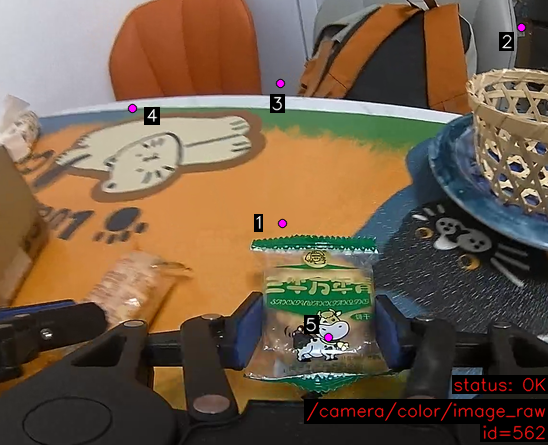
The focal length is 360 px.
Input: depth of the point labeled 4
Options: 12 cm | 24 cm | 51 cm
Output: 51 cm
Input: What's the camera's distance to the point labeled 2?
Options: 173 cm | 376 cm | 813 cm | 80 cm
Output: 173 cm
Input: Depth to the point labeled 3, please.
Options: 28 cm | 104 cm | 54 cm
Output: 104 cm
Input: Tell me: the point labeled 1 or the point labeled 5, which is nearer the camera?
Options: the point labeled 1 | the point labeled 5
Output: the point labeled 5
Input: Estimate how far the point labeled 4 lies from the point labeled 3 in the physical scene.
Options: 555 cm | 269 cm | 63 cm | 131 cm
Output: 63 cm
